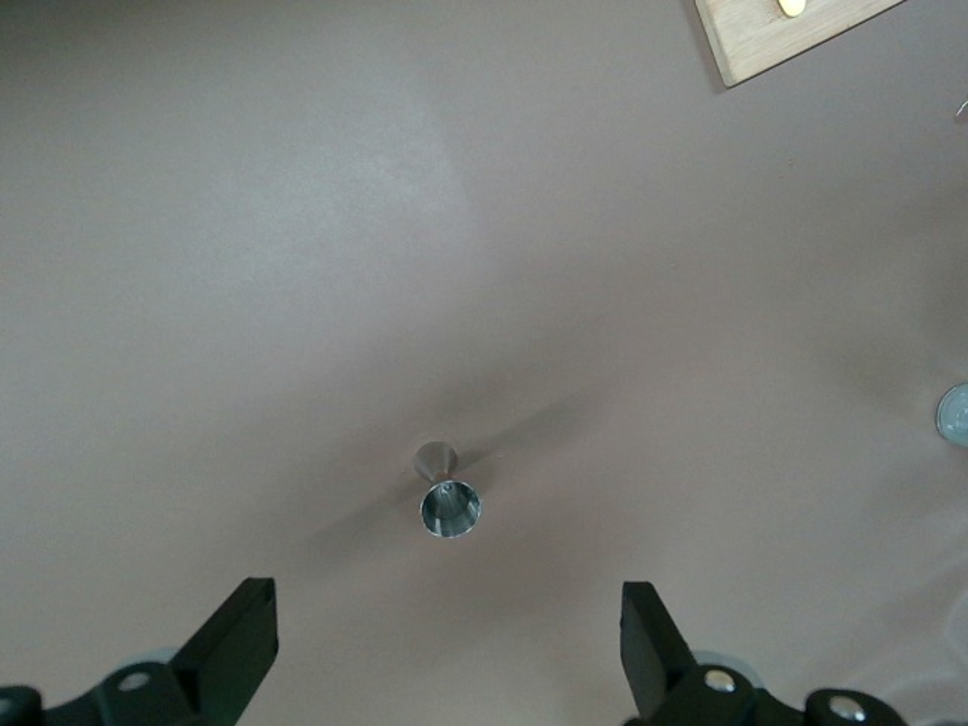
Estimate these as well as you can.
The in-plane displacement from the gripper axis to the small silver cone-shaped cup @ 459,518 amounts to 1.8 cm left and 11.0 cm down.
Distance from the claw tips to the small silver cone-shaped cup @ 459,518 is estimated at 39.2 cm.
